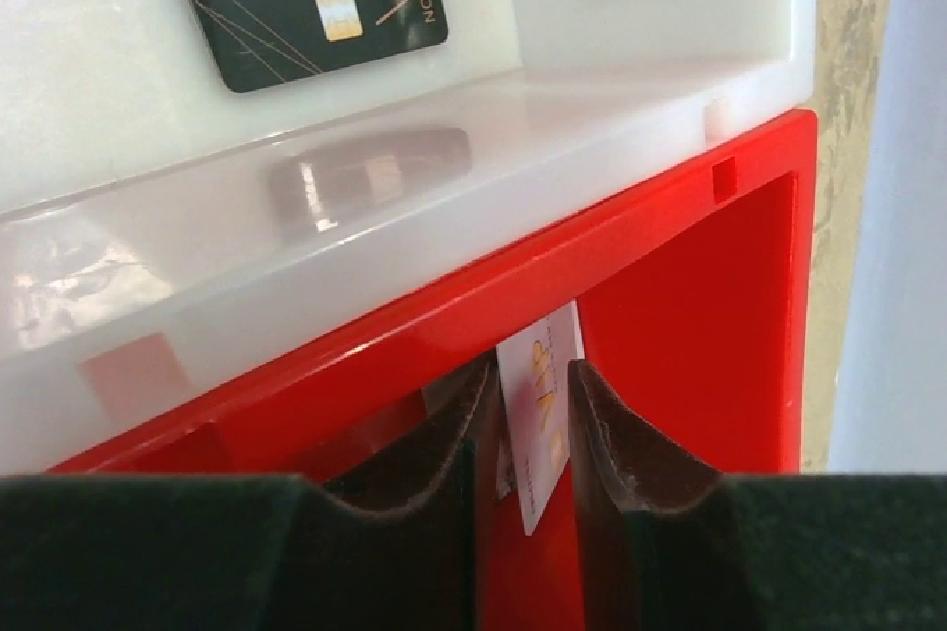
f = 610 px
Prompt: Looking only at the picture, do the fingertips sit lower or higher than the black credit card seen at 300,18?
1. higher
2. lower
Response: 2

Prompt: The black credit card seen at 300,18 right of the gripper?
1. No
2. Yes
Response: 1

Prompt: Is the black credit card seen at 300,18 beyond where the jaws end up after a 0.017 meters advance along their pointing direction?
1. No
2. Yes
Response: 2

